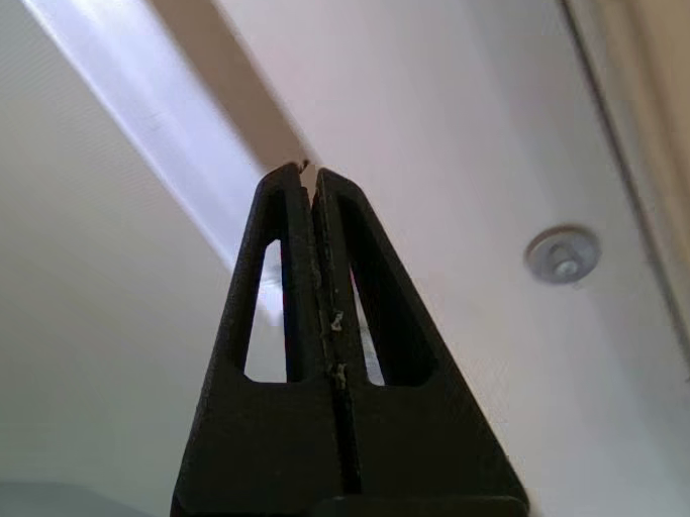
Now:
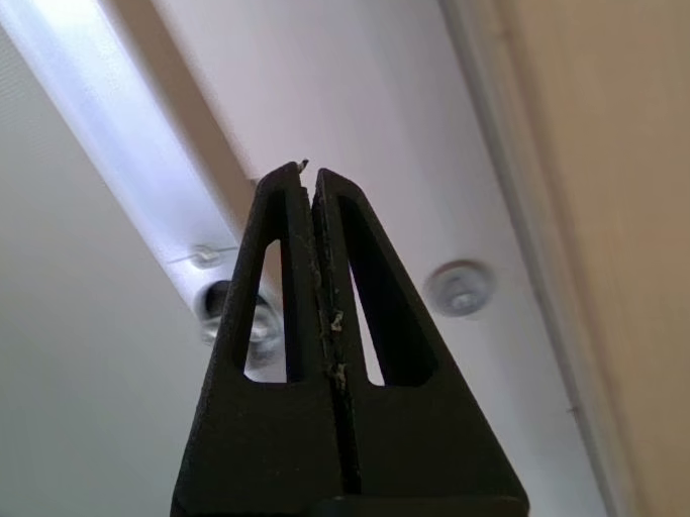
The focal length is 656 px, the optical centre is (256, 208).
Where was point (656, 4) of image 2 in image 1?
out of view
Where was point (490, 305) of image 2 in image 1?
[597, 272]
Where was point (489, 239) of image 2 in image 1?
[596, 205]
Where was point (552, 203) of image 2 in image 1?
[672, 173]
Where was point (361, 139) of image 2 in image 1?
[451, 105]
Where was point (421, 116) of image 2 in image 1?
[517, 77]
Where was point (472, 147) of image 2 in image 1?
[574, 107]
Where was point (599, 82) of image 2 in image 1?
out of view
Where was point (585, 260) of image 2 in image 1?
out of view
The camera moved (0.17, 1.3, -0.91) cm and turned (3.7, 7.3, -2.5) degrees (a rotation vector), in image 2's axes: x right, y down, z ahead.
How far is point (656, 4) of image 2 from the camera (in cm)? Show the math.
In image 1: out of view, so can't triangulate
Depth by eye: about 25.1 cm
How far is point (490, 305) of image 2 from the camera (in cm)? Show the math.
In image 1: (597, 272)
Lens distortion: small
Without the rotation = (597, 272) rotated by (-3.7, -7.3, 2.5) degrees = (496, 323)
Disparity in y = 323 - 305 = 18 px
Pixels from centre = 323 - 208 = 115 px
Depth = (focal length * move down - pixels from centre * move ahead) / disparity = (656 * 1.3 - 115 * (-0.91)) / 18 = (852.8 - (-104.65)) / 18 = 957.45 / 18 = 53.2 cm
